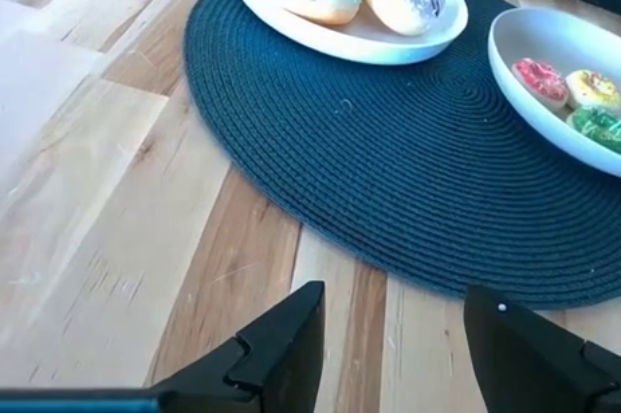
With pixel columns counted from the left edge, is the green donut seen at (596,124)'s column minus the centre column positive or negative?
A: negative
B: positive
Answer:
B: positive
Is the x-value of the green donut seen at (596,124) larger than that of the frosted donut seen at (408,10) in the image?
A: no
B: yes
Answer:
B: yes
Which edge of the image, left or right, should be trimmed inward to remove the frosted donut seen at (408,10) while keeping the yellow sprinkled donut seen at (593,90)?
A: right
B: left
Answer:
B: left
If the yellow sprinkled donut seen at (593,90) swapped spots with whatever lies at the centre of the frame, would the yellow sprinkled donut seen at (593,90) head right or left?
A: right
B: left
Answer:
B: left
